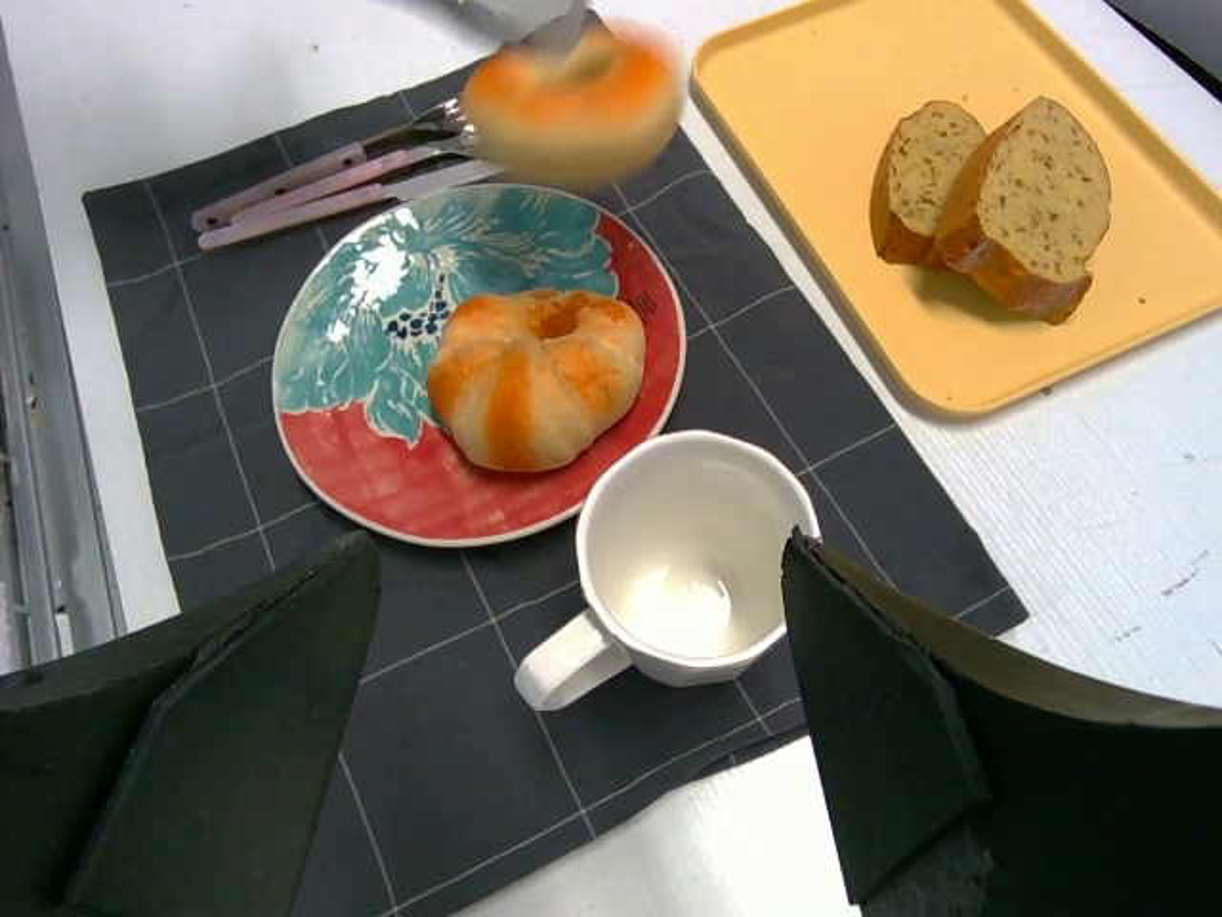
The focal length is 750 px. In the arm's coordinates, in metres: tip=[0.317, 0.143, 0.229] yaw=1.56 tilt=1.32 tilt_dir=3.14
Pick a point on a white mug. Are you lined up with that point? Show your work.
White mug: at (684, 524)
Spot straight below the gripper: (608, 668)
Gap right in the image ≈ 0.029 m
Gap up in the image ≈ 0.059 m
Image right, in the arm's axes = (cos(yaw), sin(yaw)) = (cos(1.56), sin(1.56)) = (0.011, 1.000)
Image up, in the arm's axes = (-sin(yaw), cos(yaw)) = (-1.000, 0.011)
Move = gap right × image right + gap up × image up = 0.029 × (0.011, 1.000) + 0.059 × (-1.000, 0.011) = (-0.059, 0.030) m
Goal = tip + move = (0.317, 0.143) + (-0.059, 0.030) = (0.258, 0.173) m
Length of the move = √((-0.059)² + 0.030²) = 0.066 m
Lined up (within 0.02 m)? 0.066 ≥ 0.02, so no
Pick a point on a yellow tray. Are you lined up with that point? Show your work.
Yellow tray: at (808, 86)
Spot straight below the gripper: (608, 668)
Gap right in the image ≈ 0.124 m
Gap up in the image ≈ 0.378 m
Image right, in the arm's axes = (cos(yaw), sin(yaw)) = (cos(1.56), sin(1.56)) = (0.011, 1.000)
Image up, in the arm's axes = (-sin(yaw), cos(yaw)) = (-1.000, 0.011)
Move = gap right × image right + gap up × image up = 0.124 × (0.011, 1.000) + 0.378 × (-1.000, 0.011) = (-0.377, 0.128) m
Goal = tip + move = (0.317, 0.143) + (-0.377, 0.128) = (-0.060, 0.271) m
Length of the move = √((-0.377)² + 0.128²) = 0.398 m
Lined up (within 0.02 m)? 0.398 ≥ 0.02, so no
